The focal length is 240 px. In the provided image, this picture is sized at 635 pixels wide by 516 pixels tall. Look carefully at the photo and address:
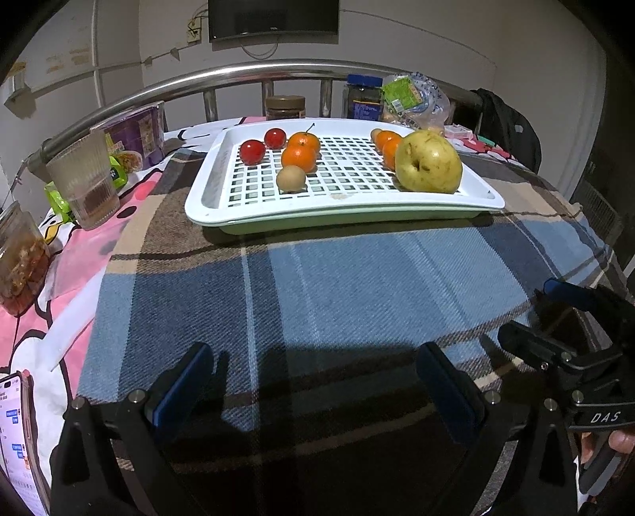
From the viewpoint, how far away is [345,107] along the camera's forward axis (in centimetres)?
36.2

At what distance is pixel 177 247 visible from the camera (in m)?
0.18

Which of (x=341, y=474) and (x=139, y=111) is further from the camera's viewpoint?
(x=139, y=111)

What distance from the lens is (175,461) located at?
82 millimetres

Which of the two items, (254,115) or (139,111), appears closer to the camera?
(139,111)

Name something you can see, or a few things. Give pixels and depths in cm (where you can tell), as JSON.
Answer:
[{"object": "phone", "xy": [16, 437]}, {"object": "glass cup", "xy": [83, 183]}, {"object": "small brown fruit", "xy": [291, 178], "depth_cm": 20.3}, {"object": "purple box", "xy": [139, 135], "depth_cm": 25.4}, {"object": "white slotted tray", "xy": [214, 191], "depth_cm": 20.7}, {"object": "big yellow pear", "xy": [429, 163], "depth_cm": 17.8}]

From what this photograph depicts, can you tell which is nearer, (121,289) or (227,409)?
(227,409)

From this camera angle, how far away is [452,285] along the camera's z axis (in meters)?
0.17

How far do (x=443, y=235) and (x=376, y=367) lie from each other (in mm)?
146

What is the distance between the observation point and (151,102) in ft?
1.25

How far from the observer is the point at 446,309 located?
6.00 inches

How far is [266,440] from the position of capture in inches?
3.84

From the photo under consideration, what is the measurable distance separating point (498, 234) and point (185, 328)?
31.1 centimetres

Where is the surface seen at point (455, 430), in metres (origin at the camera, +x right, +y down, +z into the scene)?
(0.051, 0.056, 0.063)

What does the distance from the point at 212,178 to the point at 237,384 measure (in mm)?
184

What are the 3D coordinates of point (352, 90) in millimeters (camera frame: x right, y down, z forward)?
(66, -311, 326)

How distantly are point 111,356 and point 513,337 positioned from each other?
0.816 ft

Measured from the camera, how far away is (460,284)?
167mm
